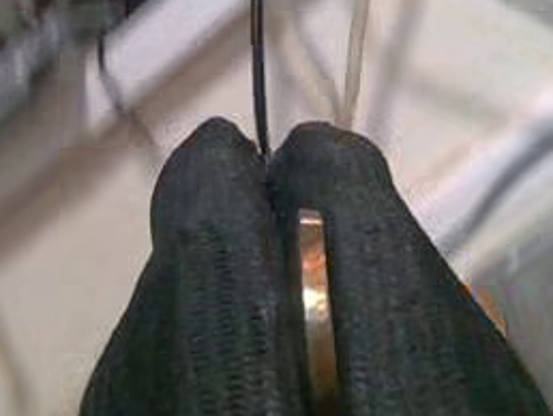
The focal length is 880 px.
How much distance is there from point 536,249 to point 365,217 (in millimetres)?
427

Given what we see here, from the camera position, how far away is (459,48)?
0.550 meters

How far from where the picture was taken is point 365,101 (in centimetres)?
56.2

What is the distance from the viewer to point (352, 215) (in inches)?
3.03

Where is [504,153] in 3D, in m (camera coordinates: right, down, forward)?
(0.144, -0.036, 0.559)

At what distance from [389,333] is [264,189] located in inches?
1.02

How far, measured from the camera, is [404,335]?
66mm

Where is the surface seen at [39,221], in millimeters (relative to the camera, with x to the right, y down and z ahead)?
(-166, 10, 593)

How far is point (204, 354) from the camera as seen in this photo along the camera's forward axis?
0.207 feet

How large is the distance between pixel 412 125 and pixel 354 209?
1.629 ft

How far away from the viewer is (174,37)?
1.712 feet

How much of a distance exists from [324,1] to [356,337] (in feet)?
1.644

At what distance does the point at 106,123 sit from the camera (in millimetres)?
546

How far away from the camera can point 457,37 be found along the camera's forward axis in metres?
0.548

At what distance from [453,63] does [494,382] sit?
0.509 meters

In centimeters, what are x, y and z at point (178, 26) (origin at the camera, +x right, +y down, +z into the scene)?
(-6.1, -11.2, 52.0)

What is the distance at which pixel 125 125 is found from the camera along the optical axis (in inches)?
22.22

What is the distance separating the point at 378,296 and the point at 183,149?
36 mm
